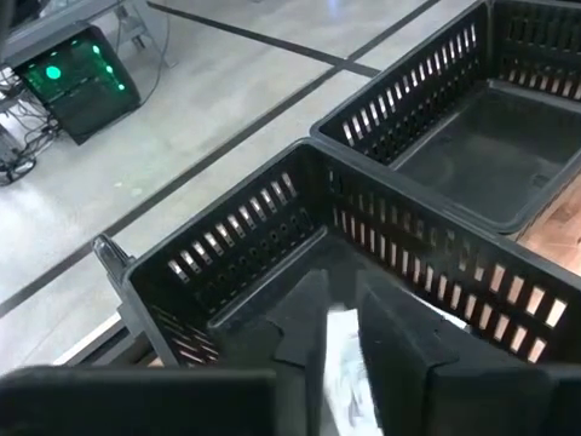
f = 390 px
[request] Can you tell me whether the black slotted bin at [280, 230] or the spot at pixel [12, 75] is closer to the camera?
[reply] Between the black slotted bin at [280, 230] and the spot at pixel [12, 75], the lens is nearest to the black slotted bin at [280, 230].
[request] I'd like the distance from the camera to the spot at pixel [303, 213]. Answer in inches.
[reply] In this image, the depth of the spot at pixel [303, 213] is roughly 8.4 in.
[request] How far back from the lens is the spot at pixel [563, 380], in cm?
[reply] The spot at pixel [563, 380] sits 3.4 cm from the camera.
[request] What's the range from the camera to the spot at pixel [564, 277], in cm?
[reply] The spot at pixel [564, 277] has a depth from the camera of 11.5 cm.
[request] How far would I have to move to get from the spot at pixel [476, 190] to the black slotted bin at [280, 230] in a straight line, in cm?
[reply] The direct distance between the spot at pixel [476, 190] and the black slotted bin at [280, 230] works out to 11.0 cm.
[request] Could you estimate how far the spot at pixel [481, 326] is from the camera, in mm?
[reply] The z-distance from the camera to the spot at pixel [481, 326] is 158 mm.
